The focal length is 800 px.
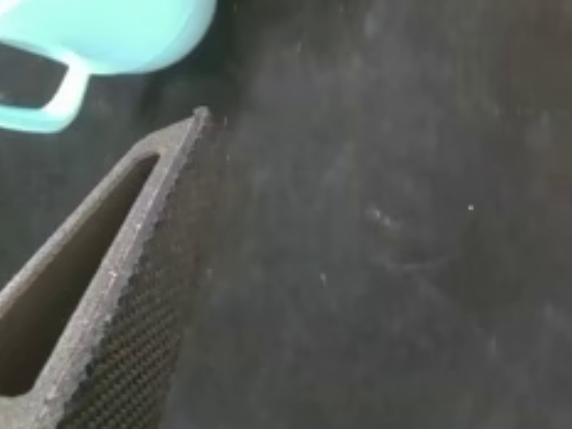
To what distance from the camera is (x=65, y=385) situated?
0.285 ft

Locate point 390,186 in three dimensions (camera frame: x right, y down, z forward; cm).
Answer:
(4.0, -1.1, 29.9)

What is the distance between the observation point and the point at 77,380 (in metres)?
0.09

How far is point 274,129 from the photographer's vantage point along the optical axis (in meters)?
0.32

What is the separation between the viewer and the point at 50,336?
9.7 cm

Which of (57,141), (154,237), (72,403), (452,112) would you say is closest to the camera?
(72,403)

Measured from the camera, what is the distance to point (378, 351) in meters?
0.30

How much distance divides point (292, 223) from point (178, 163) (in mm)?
199

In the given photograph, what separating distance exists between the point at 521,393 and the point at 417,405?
0.125 ft

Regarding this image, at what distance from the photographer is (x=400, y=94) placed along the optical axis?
0.984ft

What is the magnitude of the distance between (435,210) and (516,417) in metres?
0.08

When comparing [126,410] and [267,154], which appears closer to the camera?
[126,410]

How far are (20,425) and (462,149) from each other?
0.747 ft

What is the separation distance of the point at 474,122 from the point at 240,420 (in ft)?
0.47

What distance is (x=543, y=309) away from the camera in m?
0.27

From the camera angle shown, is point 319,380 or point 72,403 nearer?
point 72,403

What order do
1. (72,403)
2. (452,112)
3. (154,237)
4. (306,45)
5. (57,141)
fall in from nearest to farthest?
(72,403)
(154,237)
(452,112)
(306,45)
(57,141)

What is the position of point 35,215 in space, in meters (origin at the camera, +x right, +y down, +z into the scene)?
(-0.102, 0.000, 0.365)

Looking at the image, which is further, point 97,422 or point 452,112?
point 452,112

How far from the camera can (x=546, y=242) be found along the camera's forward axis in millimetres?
272

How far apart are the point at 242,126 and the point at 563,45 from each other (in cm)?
12.9

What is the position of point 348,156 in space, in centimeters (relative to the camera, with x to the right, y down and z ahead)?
(2.5, -2.2, 30.7)

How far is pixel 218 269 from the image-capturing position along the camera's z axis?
328mm
